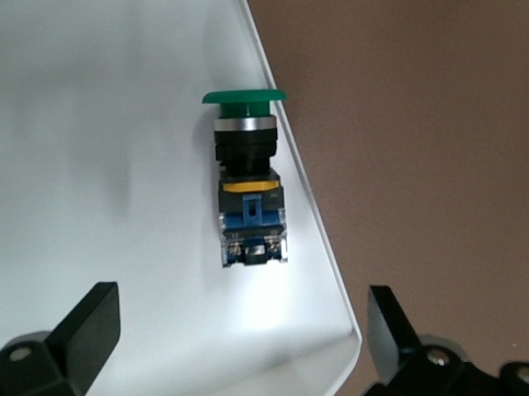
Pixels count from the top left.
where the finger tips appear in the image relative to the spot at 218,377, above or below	above
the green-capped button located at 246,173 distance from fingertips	5.4 cm
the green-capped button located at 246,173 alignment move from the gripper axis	left: 0.2 cm / up: 4.2 cm
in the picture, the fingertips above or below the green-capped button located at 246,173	below
